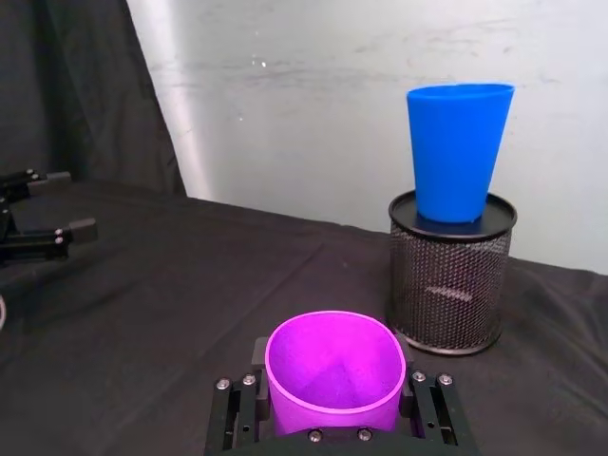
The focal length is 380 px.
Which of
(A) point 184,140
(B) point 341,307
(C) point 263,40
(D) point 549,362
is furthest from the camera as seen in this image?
(A) point 184,140

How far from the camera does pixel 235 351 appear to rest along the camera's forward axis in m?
0.294

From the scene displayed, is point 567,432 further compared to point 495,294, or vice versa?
point 495,294

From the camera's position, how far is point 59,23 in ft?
2.343

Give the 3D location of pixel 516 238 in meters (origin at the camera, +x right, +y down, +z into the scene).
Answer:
(0.377, 0.018, 0.659)

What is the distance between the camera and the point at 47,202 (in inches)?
25.96

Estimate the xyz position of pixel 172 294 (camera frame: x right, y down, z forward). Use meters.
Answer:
(-0.130, 0.066, 0.372)

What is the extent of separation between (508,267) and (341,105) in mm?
469

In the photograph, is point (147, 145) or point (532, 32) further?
point (147, 145)

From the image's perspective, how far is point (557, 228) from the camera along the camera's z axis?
2.021ft

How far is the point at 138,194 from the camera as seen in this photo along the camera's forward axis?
0.655 meters

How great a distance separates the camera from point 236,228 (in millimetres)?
496

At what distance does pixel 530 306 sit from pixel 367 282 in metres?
0.138

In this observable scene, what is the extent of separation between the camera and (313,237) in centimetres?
45.0

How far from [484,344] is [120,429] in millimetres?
256

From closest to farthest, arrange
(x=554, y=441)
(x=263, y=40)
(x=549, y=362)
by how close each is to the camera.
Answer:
(x=554, y=441)
(x=549, y=362)
(x=263, y=40)

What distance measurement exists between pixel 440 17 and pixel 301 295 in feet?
1.633

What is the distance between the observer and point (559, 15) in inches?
19.79

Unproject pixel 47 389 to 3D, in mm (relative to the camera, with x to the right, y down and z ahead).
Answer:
(-190, 119, 274)

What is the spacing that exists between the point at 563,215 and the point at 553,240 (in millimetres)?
49

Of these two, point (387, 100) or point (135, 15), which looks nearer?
point (387, 100)

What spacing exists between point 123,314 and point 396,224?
0.867ft

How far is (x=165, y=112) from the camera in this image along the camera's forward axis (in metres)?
0.972
